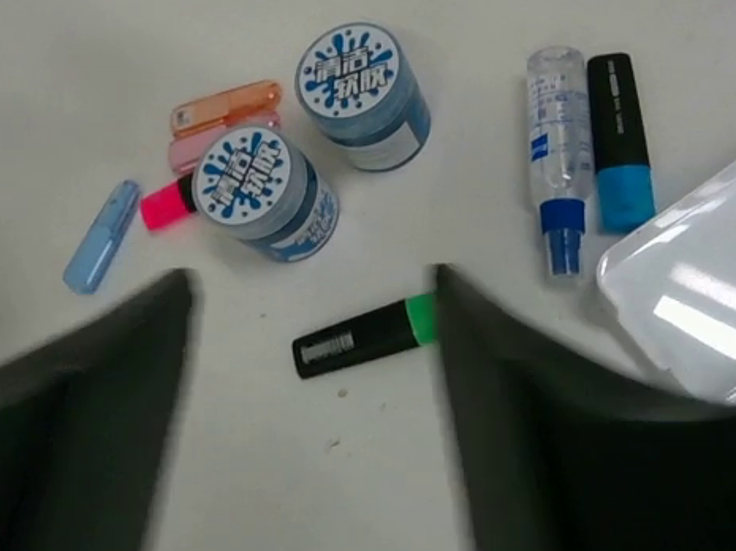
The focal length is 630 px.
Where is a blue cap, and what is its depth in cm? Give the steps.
Location: (561, 216)
Endpoints: (562, 200), (562, 276)
Size in the image = 276 - 200 = 76 px
Real size ≈ 3.9 cm
Depth = focal length * real size / size in the image = 630 * 3.9 / 76 = 32.3 cm
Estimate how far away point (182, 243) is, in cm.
42.8
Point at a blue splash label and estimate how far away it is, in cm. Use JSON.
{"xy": [347, 73], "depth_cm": 34.5}
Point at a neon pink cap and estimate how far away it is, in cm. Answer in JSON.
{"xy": [163, 208], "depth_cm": 42.6}
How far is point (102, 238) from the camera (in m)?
0.441
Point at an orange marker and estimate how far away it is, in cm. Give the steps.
Location: (227, 106)
Endpoints: (171, 124), (280, 92)
Size in the image = sqrt((280 - 171)^2 + (124 - 92)^2) = 114 px
Real size ≈ 8.4 cm
Depth = focal length * real size / size in the image = 630 * 8.4 / 114 = 46.4 cm
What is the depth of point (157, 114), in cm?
47.8
